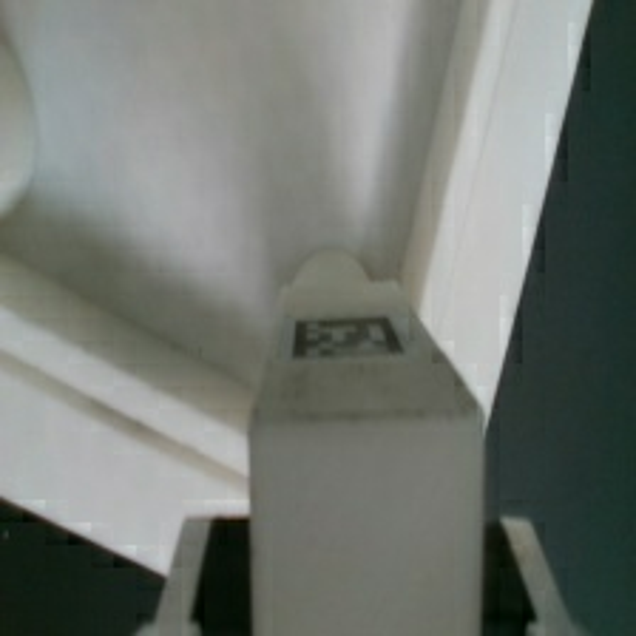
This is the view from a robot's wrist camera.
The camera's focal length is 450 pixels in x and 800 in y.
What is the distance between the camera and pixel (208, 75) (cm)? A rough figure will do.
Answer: Around 14 cm.
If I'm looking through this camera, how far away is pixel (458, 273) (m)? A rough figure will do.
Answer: Around 0.13 m.
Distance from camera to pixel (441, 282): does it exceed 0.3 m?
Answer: No.
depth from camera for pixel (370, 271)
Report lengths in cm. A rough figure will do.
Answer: Around 15 cm.
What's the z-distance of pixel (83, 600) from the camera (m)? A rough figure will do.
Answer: Around 0.16 m.
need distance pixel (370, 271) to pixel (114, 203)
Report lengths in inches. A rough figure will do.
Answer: Around 3 in.
